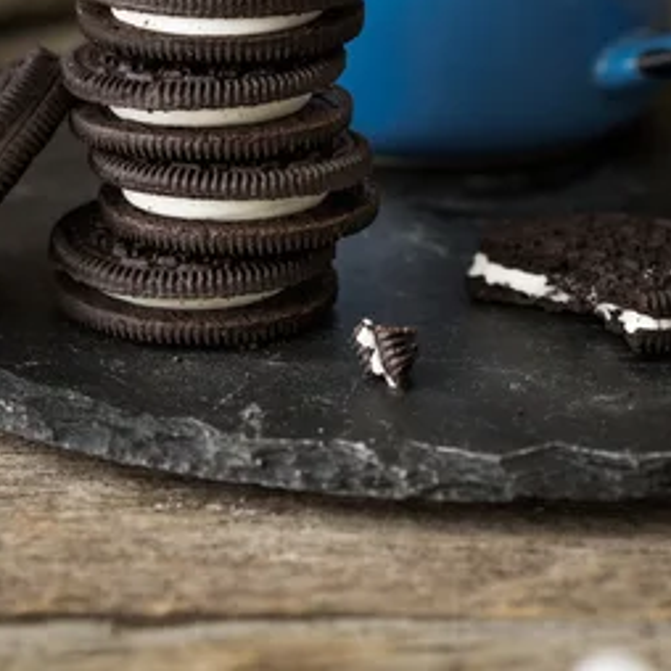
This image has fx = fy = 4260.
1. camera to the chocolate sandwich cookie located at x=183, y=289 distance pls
The depth is 66.4 cm.
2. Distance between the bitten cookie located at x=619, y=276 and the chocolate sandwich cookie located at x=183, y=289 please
About 7.0 cm apart.
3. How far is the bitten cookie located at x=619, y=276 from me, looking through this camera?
Roughly 67.5 cm from the viewpoint.
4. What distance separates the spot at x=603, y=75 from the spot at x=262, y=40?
It's about 10.0 cm.
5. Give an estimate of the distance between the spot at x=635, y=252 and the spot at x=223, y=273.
roughly 6.9 cm
